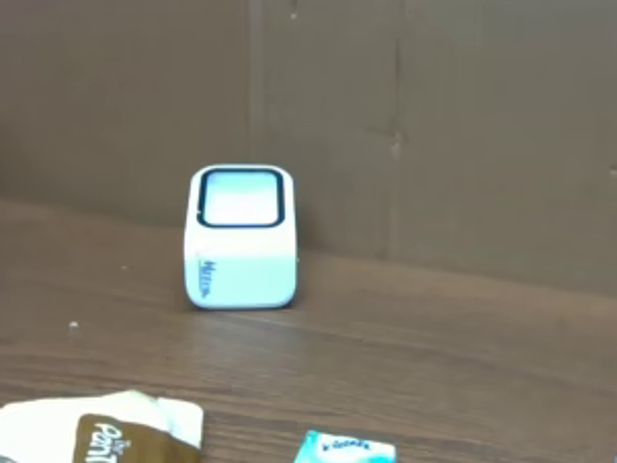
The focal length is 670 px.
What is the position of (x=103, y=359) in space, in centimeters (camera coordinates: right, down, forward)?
(-14.4, 9.1, 47.6)

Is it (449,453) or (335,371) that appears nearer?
(449,453)

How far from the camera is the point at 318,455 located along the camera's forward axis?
342 millimetres

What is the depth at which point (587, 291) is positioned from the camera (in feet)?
1.914

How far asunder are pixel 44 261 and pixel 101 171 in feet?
0.498

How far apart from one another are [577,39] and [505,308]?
22.4cm

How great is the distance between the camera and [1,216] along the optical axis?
0.749 meters

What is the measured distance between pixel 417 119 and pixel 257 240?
7.27 inches

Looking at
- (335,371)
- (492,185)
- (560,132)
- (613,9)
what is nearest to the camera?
(335,371)

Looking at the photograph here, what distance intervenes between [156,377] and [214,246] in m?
0.121

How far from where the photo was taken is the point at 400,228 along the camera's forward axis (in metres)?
0.636

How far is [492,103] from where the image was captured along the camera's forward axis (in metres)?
0.566

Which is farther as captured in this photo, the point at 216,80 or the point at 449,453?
the point at 216,80

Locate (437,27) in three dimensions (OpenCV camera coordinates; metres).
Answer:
(0.109, -0.170, 0.564)

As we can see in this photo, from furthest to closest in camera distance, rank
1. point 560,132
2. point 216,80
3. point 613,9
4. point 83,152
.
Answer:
point 83,152 > point 216,80 > point 560,132 > point 613,9

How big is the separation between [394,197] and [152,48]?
0.281 meters

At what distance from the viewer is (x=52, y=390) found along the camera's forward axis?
1.444 ft

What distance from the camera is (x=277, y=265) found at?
1.753 feet

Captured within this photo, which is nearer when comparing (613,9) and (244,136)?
(613,9)

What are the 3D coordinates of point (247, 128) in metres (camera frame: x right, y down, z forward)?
(-0.059, -0.100, 0.666)

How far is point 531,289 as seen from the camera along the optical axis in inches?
23.09

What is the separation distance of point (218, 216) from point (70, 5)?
0.306 meters

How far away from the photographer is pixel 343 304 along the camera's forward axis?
1.831ft
